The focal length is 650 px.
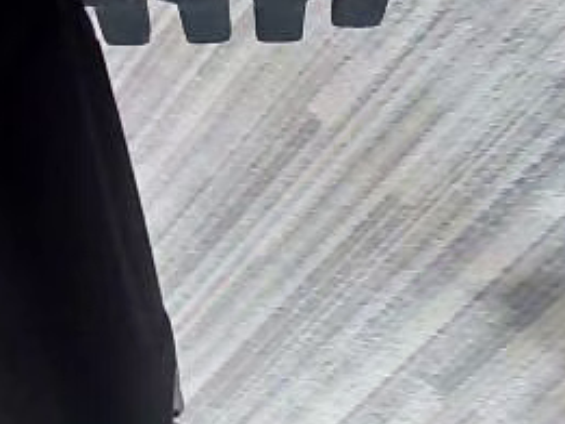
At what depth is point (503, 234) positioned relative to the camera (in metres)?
0.567

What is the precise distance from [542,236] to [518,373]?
0.373 feet

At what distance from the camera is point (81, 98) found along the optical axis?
0.200 feet

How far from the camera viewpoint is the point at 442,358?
59.3cm

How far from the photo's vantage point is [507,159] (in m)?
0.559

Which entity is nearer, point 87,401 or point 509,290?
point 87,401

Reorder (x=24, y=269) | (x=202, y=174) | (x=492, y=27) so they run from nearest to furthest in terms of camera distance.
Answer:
1. (x=24, y=269)
2. (x=492, y=27)
3. (x=202, y=174)

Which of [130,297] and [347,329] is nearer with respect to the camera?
[130,297]

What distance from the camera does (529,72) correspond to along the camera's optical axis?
54.6 centimetres

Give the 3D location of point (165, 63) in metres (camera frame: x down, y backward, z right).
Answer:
(-0.155, -0.657, -0.120)

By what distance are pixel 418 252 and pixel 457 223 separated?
41 mm

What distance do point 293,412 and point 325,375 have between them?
0.160 feet

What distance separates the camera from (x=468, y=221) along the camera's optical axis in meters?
0.574

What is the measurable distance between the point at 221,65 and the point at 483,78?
9.57 inches

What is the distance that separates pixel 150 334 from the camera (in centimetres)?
7.3

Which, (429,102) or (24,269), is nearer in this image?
(24,269)

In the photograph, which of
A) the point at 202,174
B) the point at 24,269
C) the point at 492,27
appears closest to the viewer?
the point at 24,269

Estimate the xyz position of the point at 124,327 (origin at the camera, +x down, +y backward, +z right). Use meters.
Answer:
(0.011, -0.064, -0.015)

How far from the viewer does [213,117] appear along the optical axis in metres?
0.642

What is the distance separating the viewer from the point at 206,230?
653mm

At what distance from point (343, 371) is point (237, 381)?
106 millimetres

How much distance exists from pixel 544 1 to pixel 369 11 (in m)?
0.454

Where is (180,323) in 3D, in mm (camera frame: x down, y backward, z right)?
(111, -671, -103)
